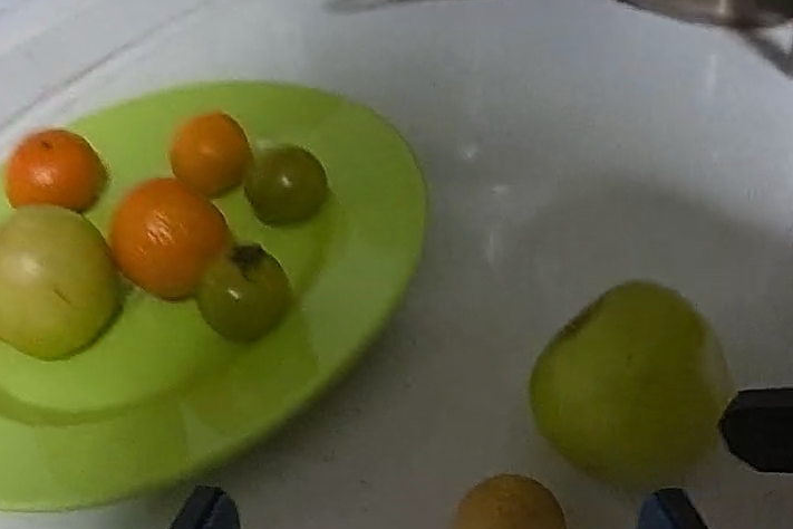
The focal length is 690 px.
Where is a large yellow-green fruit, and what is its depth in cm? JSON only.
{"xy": [634, 385], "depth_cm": 14.6}
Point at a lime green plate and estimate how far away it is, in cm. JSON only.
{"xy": [163, 400], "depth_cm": 19.0}
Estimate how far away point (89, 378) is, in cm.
20.0
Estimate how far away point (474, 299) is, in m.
0.22
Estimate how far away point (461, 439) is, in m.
0.19
